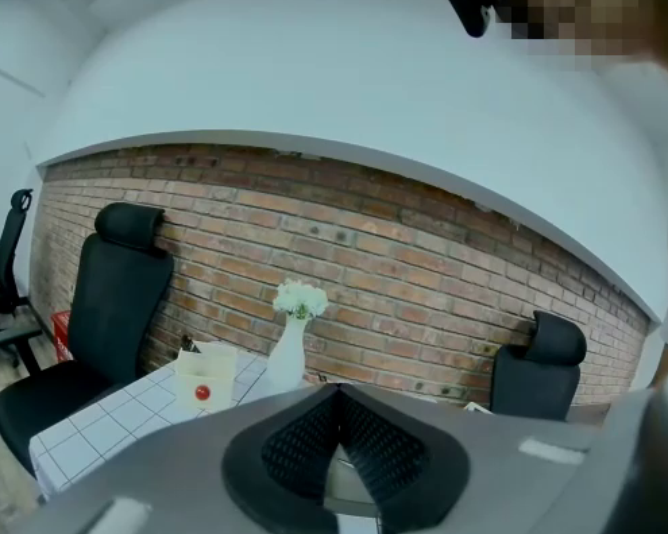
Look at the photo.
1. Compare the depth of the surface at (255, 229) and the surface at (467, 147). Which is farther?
the surface at (255, 229)
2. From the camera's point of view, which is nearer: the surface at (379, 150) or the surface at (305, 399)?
the surface at (305, 399)
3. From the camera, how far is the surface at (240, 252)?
64.2 cm
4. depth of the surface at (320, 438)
7.5 cm
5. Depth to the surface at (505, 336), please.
58.0 cm
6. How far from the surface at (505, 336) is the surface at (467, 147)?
64.5 cm
